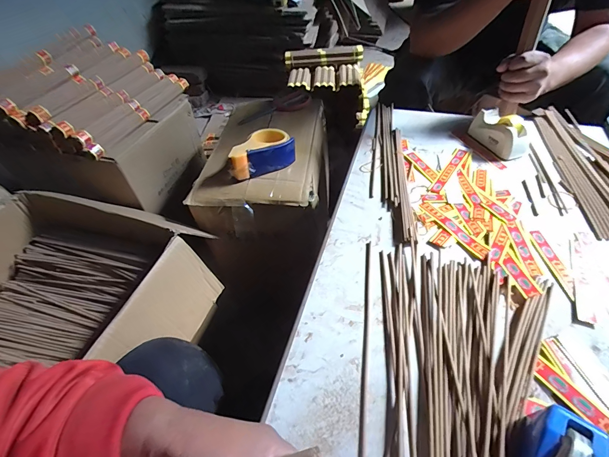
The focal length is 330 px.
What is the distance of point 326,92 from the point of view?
1.253m

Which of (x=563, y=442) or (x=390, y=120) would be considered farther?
(x=390, y=120)

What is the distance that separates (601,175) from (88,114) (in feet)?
3.487

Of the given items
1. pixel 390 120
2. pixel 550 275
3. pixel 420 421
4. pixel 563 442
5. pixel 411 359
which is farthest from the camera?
pixel 390 120

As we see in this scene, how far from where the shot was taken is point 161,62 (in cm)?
153.4

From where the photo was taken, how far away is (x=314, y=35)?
155.9 centimetres

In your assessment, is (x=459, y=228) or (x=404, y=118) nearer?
(x=459, y=228)

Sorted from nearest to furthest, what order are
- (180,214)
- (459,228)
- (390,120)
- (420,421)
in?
(420,421)
(459,228)
(390,120)
(180,214)

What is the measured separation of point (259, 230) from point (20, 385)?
0.488m

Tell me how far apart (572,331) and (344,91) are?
1.067 metres

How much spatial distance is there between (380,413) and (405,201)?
13.45 inches

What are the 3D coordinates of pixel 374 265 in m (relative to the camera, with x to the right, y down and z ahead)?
(0.106, 0.057, 0.503)

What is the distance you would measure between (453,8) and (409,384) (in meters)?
0.753

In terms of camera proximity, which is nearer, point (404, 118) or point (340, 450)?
point (340, 450)

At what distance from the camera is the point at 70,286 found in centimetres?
66.7

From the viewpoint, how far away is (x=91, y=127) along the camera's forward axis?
73.8 cm

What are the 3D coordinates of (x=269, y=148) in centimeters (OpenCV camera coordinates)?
(-7.2, -16.3, 67.7)

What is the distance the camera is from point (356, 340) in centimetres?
43.1

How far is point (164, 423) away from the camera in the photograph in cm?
24.3

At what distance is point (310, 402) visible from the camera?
1.265 ft

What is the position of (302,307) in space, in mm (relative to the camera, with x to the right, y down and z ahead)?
(-3, 112, 469)

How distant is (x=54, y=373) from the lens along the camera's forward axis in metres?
0.270

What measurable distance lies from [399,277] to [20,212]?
0.804 metres
